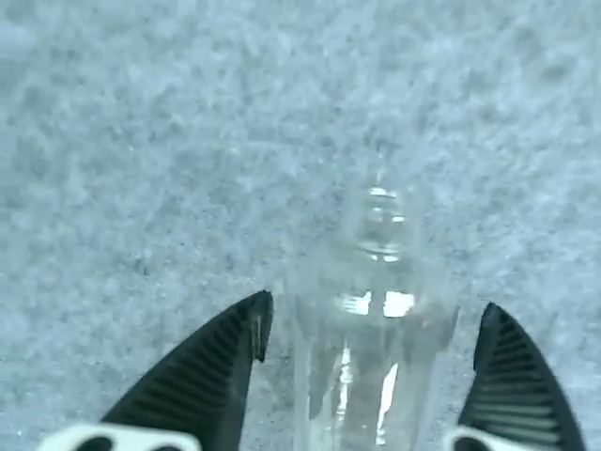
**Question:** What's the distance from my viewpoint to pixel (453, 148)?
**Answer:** Roughly 4.3 inches.

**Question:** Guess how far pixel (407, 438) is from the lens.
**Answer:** Estimated at 6.1 inches.

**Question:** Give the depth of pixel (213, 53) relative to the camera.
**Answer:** I'd say 4.0 inches.

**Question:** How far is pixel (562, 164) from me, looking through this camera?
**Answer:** It's about 4.3 inches away.

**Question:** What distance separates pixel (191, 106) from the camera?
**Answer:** Close to 4.3 inches.

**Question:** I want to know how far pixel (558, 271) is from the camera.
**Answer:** 4.9 inches.

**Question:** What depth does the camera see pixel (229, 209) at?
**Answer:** The depth is 4.8 inches.

